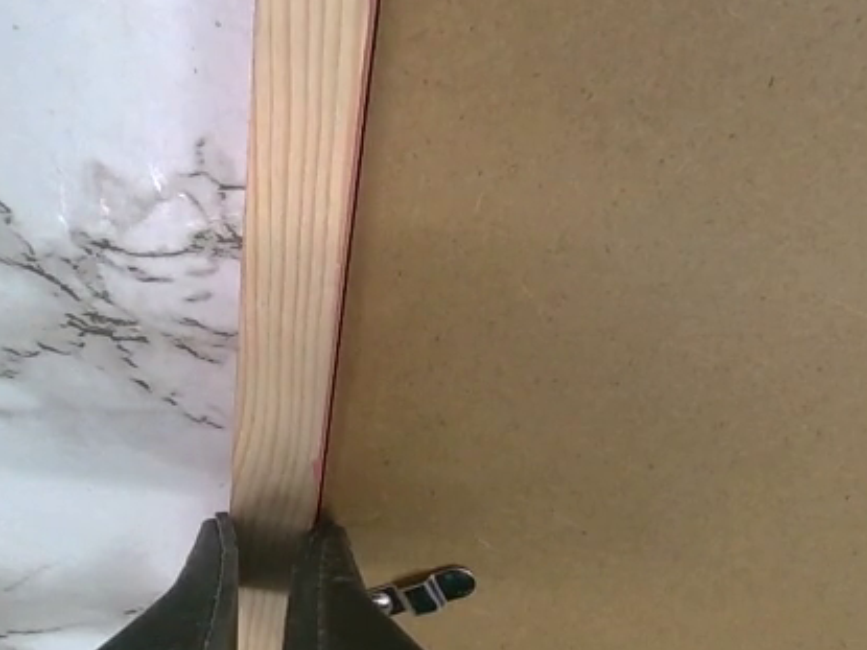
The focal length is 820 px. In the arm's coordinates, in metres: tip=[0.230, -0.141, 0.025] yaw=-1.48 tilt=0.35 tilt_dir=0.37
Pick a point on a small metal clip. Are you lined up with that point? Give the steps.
Small metal clip: at (431, 598)
Where the gripper would land: (286, 534)
Error right in the image ≈ 0.025 m
Error up in the image ≈ 0.022 m (as if seen from straight overhead; perspective puts the point's pixel below the landing spot)
Image right, in the arm's axes = (cos(yaw), sin(yaw)) = (cos(-1.48), sin(-1.48)) = (0.091, -0.996)
Image up, in the arm's axes = (-sin(yaw), cos(yaw)) = (0.996, 0.091)
Move = error right · image right + error up · image up = 0.025 · (0.091, -0.996) + 0.022 · (0.996, 0.091) = (0.024, -0.023) m
New position = tip + move = (0.230, -0.141) + (0.024, -0.023) = (0.254, -0.164) m
Length of the move = √(0.024² + (-0.023)²) = 0.033 m
Lined up (within 0.02 m)? 0.033 ≥ 0.02, so no
